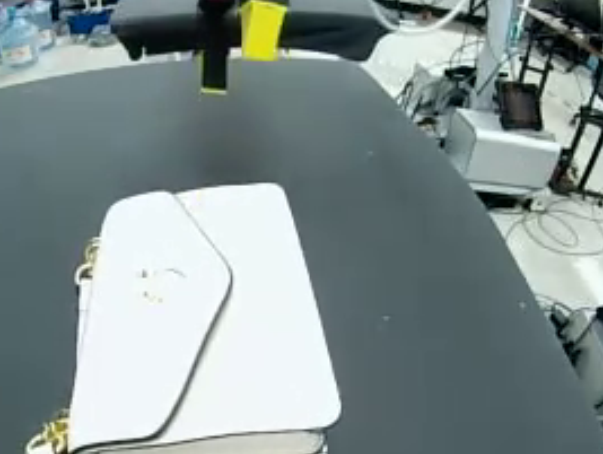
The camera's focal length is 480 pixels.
> I need to know: is the bag @ (197,339) nearer the camera than the spot at pixel (457,116) is?
yes
> please estimate depth for the spot at pixel (59,57)
125.9in
> The spot at pixel (366,319) nearer to the lens than the spot at pixel (306,77)?
yes
> Which is closer: the spot at pixel (163,389), the spot at pixel (50,114)?
the spot at pixel (163,389)
> The spot at pixel (16,100) is how far from the camera?
25.5in
> The bag @ (197,339) and the spot at pixel (16,100): distance?
24.3in
